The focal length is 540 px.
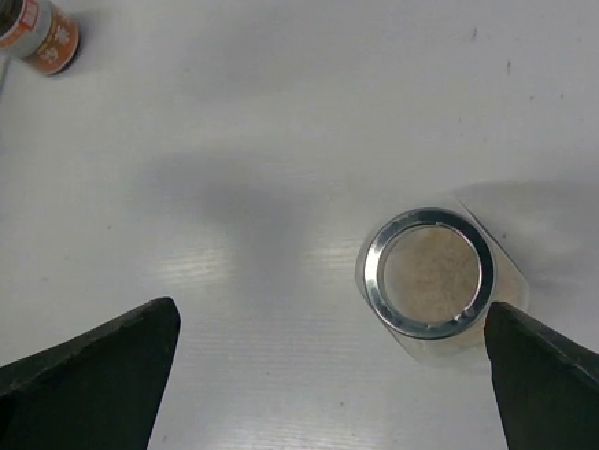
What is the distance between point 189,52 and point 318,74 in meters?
0.12

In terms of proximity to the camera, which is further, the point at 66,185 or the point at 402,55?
the point at 66,185

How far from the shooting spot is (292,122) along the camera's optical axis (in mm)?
426

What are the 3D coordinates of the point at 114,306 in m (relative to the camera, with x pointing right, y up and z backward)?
(-0.151, -0.067, -0.455)

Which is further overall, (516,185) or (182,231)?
(182,231)

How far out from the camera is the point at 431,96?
39.1 centimetres

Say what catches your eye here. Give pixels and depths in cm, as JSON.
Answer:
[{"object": "wide jar", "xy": [429, 270], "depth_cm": 27.1}]

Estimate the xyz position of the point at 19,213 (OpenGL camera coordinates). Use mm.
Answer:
(-250, 10, -506)

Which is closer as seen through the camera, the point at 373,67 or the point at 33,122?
the point at 373,67

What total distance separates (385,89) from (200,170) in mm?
161

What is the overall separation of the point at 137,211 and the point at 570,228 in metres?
0.34

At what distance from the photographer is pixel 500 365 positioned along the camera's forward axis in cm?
12.8

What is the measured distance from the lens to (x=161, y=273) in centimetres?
44.5

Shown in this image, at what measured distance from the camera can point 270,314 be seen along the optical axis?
15.98 inches

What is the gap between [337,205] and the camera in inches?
15.83

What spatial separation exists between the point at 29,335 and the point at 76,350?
1.393ft

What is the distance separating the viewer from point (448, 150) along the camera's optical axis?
380 mm

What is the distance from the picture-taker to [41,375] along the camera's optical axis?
0.309 feet
